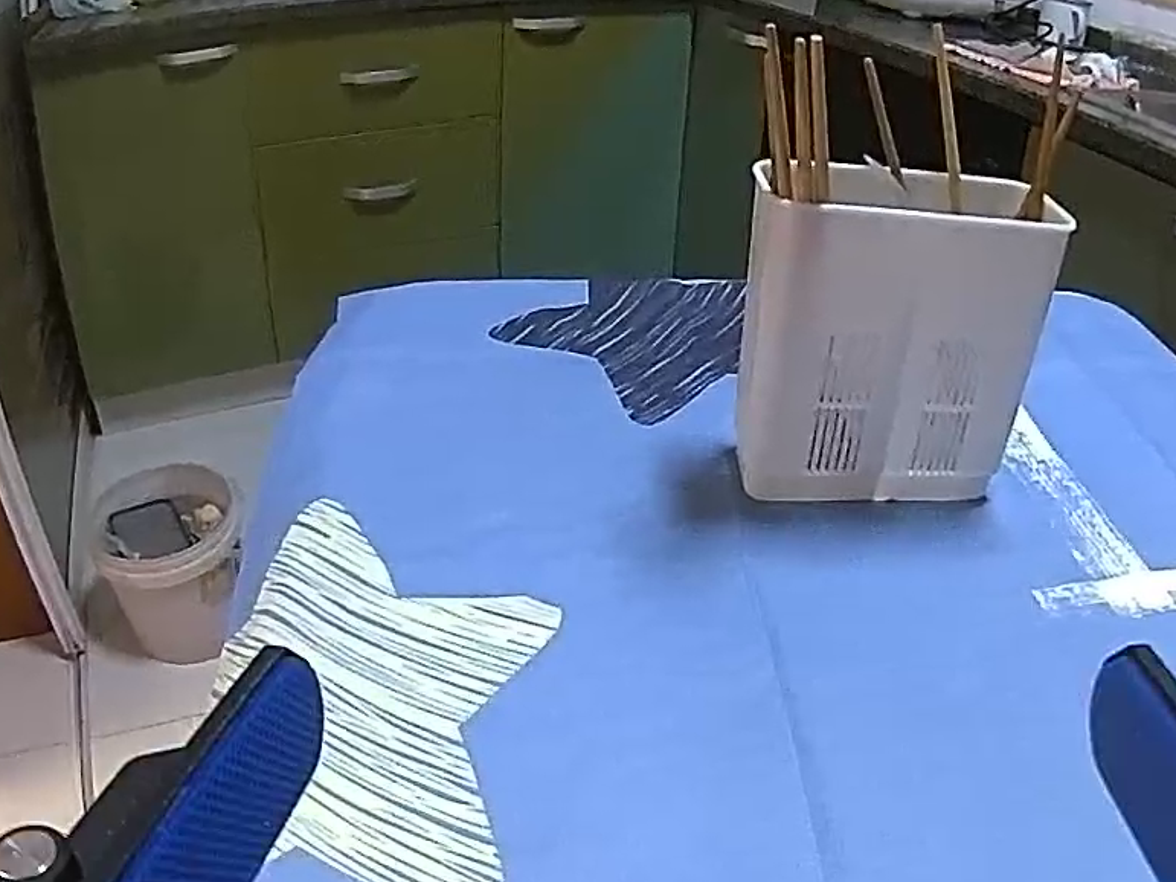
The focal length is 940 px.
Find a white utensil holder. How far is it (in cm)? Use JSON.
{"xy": [894, 312], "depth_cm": 41.1}
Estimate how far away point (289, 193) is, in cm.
155.7
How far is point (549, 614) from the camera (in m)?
0.387
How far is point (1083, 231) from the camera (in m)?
1.083
